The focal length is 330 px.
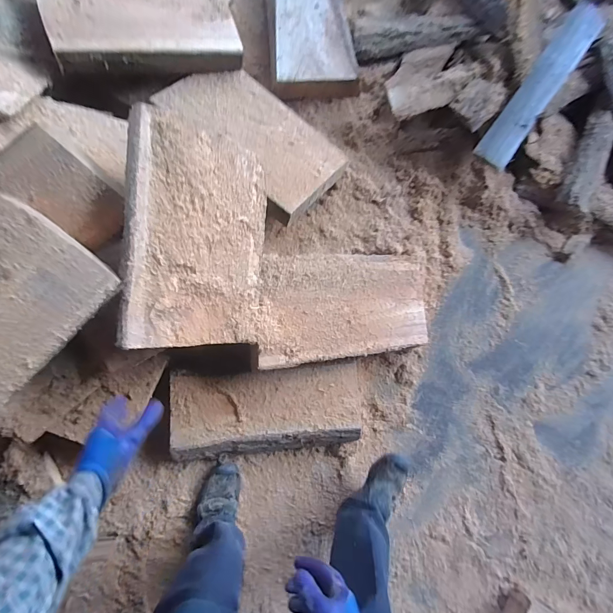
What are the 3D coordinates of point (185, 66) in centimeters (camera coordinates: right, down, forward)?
(-33.9, -67.3, 92.4)

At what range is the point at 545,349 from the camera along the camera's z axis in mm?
1102

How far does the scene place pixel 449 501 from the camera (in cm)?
101.8

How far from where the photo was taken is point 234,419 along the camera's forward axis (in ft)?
2.97

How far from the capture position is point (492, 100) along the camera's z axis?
984 mm

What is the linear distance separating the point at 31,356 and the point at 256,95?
35.65 inches

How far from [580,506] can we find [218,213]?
55.31 inches

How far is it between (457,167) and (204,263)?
0.89 meters

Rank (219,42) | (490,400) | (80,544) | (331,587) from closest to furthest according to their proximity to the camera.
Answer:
(80,544), (331,587), (219,42), (490,400)

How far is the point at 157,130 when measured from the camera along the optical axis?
2.187 ft

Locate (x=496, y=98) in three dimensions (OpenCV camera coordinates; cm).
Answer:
(57.9, -63.1, 98.5)

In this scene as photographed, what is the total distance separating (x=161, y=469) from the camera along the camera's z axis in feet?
3.09

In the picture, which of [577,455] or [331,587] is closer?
[331,587]

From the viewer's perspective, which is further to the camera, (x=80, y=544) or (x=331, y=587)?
(x=331, y=587)

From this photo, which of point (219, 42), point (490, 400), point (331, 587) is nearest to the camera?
point (331, 587)

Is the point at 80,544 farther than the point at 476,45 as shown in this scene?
No

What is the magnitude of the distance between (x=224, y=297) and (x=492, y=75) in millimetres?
1042

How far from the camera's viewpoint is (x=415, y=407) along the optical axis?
3.387ft

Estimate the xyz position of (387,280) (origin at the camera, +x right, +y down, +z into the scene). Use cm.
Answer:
(23.8, -7.5, 95.8)

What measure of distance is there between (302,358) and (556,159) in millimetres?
1074

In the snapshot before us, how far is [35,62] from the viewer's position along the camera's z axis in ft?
2.75

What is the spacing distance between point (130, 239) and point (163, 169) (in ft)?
0.52

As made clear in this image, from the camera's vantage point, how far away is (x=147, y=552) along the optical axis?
909mm
